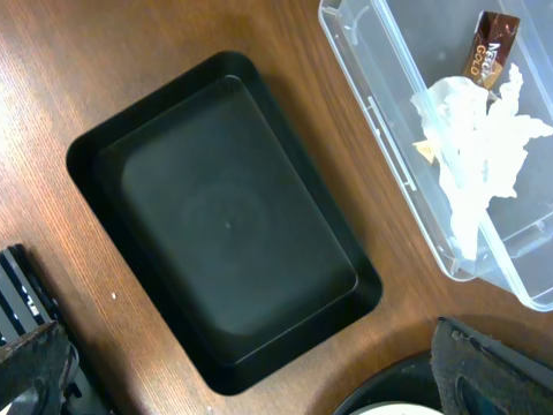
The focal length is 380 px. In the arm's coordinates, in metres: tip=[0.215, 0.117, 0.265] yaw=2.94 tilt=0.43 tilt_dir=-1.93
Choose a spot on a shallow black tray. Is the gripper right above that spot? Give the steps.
Shallow black tray: pixel (228, 219)
Going straight down, the gripper lands at: (230, 233)
Gap right in the picture ≈ -0.002 m
Gap up in the picture ≈ 0.014 m
Picture right, in the arm's axes = (cos(yaw), sin(yaw)) = (cos(2.94), sin(2.94)) = (-0.980, 0.200)
Picture up, in the arm's axes = (-sin(yaw), cos(yaw)) = (-0.200, -0.980)
Move = gap right × picture right + gap up × picture up = -0.002 × (-0.980, 0.200) + 0.014 × (-0.200, -0.980) = (-0.001, -0.014) m
Goal = tip + move = (0.215, 0.117) + (-0.001, -0.014) = (0.214, 0.103) m
Length of the move = √((-0.001)² + (-0.014)²) = 0.014 m
Lined up (within 0.02 m)? 0.014 < 0.02, so yes
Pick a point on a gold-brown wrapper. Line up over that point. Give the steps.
Gold-brown wrapper: pixel (492, 43)
Going straight down, the gripper lands at: (230, 233)
Gap right in the picture ≈ 0.248 m
Gap up in the picture ≈ 0.188 m
Picture right, in the arm's axes = (cos(yaw), sin(yaw)) = (cos(2.94), sin(2.94)) = (-0.980, 0.200)
Picture up, in the arm's axes = (-sin(yaw), cos(yaw)) = (-0.200, -0.980)
Move = gap right × picture right + gap up × picture up = 0.248 × (-0.980, 0.200) + 0.188 × (-0.200, -0.980) = (-0.281, -0.135) m
Goal = tip + move = (0.215, 0.117) + (-0.281, -0.135) = (-0.066, -0.018) m
Length of the move = √((-0.281)² + (-0.135)²) = 0.312 m
Lined up before the move (within 0.02 m)? 0.312 ≥ 0.02, so no
